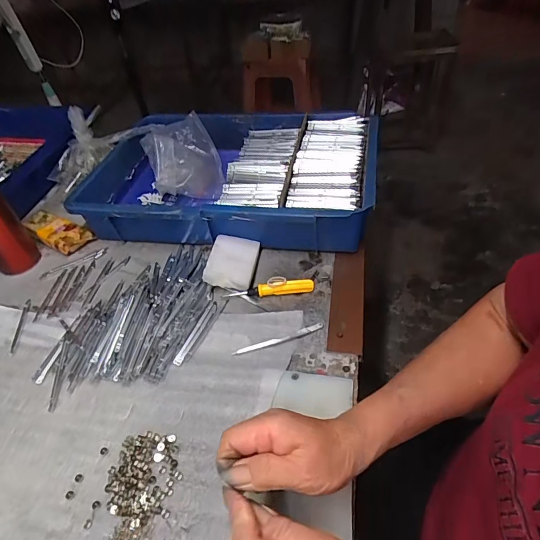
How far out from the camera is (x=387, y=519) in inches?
17.59

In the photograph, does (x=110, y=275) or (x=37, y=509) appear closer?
(x=37, y=509)

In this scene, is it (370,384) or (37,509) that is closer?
(37,509)

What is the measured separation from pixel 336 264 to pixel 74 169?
494mm

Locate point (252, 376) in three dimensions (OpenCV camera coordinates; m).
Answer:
(-0.018, 0.111, 0.404)

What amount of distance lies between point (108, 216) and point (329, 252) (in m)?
0.302

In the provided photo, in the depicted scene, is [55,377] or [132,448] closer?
[132,448]

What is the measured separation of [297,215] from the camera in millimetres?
473

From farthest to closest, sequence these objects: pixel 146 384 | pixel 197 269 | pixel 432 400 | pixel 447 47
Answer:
pixel 447 47, pixel 197 269, pixel 146 384, pixel 432 400

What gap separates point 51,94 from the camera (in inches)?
64.71

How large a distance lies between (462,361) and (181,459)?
0.860 ft

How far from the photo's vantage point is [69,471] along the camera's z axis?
362 millimetres

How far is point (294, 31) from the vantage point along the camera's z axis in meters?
1.415

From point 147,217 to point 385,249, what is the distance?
100.8 centimetres

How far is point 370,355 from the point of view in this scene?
1.127m

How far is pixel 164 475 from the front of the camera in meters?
0.352

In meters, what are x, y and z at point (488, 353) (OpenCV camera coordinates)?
(0.177, 0.068, 0.316)

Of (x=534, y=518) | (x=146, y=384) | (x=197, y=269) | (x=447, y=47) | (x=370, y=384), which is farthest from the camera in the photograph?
(x=447, y=47)

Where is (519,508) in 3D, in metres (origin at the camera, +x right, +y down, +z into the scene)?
(0.143, 0.137, 0.224)

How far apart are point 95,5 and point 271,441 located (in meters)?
1.705

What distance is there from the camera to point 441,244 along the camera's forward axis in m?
1.384

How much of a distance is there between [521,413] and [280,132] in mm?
548

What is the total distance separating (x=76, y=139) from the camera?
67.1 cm
